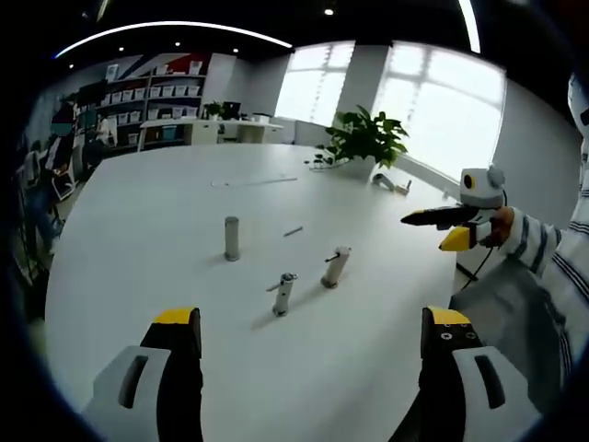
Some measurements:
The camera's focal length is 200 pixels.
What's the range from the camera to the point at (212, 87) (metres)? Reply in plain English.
From where the picture was taken, the point at (212, 87) is about 3.708 metres away.
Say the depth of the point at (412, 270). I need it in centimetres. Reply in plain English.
From the viewpoint of this photo, the point at (412, 270) is 36.1 centimetres away.
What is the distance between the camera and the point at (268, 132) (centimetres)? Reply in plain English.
The range from the camera to the point at (268, 132) is 301.5 centimetres.
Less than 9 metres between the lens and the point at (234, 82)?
yes
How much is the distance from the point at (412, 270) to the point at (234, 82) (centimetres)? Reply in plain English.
The direct distance between the point at (412, 270) and the point at (234, 82) works out to 598.3 centimetres.
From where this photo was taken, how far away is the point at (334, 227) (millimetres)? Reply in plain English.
The point at (334, 227) lies at roughly 434 millimetres from the camera.
